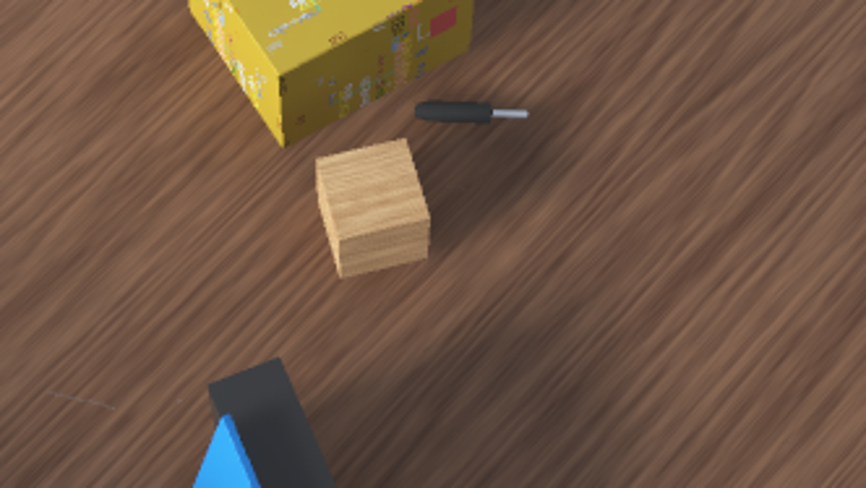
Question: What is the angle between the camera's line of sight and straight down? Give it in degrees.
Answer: 25

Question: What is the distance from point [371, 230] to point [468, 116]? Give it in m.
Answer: 0.099

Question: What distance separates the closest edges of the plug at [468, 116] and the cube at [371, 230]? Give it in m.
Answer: 0.033

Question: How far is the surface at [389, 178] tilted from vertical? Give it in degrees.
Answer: 90

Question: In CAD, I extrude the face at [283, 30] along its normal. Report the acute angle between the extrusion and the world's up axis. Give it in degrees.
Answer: 0

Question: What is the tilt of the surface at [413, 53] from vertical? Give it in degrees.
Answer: 0

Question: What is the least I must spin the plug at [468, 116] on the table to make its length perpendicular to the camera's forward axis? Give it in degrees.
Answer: 2

